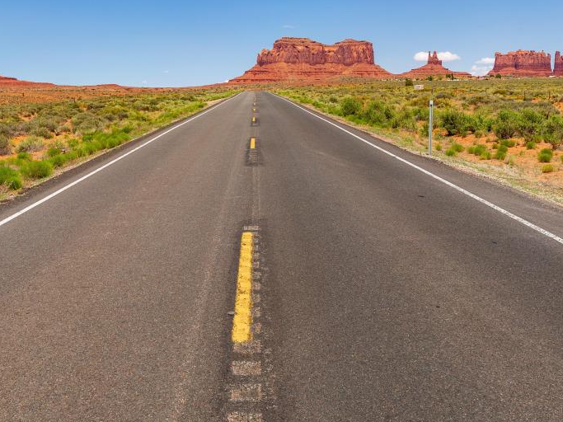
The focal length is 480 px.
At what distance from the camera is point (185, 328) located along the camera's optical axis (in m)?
3.99

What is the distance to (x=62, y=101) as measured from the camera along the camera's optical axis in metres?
59.3

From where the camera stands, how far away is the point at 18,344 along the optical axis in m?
3.75

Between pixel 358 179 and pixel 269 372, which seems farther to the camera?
pixel 358 179

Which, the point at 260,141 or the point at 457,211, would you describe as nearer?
the point at 457,211

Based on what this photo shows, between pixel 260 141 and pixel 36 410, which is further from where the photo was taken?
pixel 260 141

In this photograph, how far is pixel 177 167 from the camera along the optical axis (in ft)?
39.8

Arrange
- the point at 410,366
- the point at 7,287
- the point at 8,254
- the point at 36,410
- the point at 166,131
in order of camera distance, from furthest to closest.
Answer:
the point at 166,131
the point at 8,254
the point at 7,287
the point at 410,366
the point at 36,410

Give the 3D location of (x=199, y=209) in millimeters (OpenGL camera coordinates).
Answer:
(-1382, 23, -7954)

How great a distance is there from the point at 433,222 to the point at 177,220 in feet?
12.8

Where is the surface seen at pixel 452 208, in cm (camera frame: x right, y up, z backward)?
(286, 5, -829)

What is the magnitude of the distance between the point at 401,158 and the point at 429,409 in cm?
1123

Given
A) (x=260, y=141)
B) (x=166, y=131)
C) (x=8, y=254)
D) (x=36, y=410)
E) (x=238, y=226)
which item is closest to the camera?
(x=36, y=410)

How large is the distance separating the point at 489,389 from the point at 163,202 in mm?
6388

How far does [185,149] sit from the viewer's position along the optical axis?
1548cm

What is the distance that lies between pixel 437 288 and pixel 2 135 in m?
21.4

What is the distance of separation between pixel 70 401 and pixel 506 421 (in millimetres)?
2711

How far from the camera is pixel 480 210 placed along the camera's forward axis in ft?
26.8

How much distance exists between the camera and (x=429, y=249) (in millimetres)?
6168

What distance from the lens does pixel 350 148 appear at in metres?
15.6

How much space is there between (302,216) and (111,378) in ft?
15.3

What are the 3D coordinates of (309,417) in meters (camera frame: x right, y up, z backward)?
(0.16, -1.25, -2.96)

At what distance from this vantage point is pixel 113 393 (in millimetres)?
3132
